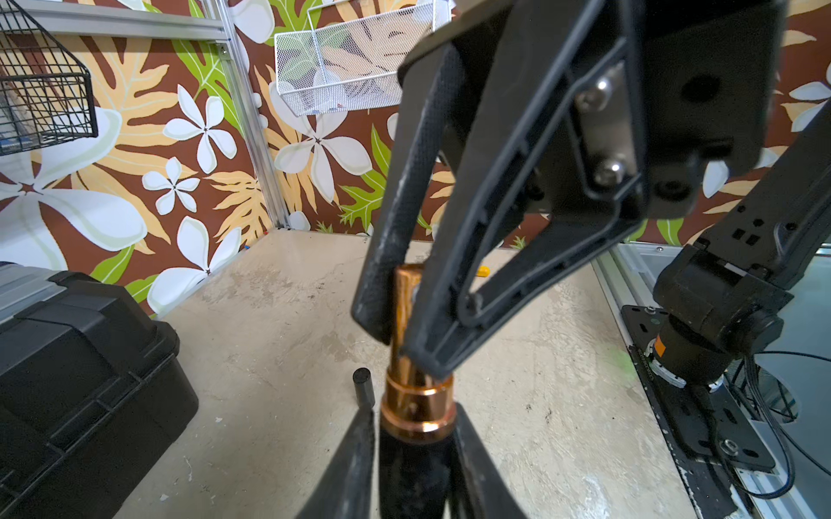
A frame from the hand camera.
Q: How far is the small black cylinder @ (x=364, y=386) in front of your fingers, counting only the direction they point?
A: Roughly 16.0 cm.
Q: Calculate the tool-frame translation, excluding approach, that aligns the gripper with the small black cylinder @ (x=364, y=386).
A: Left: 5.3 cm / down: 17.5 cm.
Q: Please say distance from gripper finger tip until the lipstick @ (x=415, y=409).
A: Roughly 3.3 cm.
